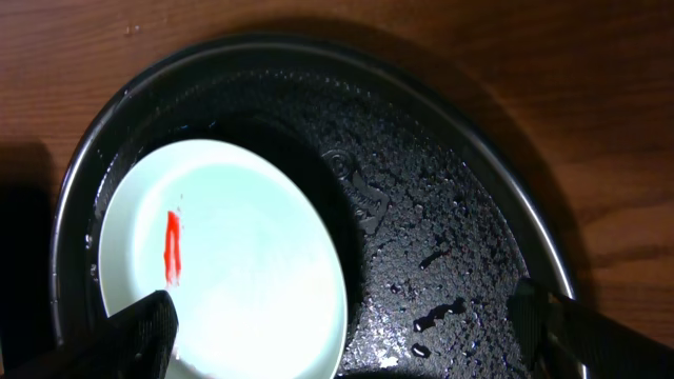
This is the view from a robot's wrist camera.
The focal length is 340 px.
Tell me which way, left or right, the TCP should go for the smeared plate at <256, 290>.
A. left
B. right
A
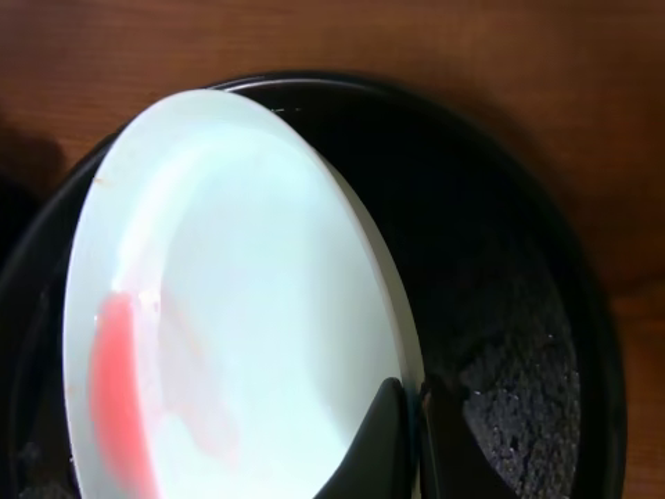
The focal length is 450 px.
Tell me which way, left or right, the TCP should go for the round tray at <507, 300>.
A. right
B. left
A
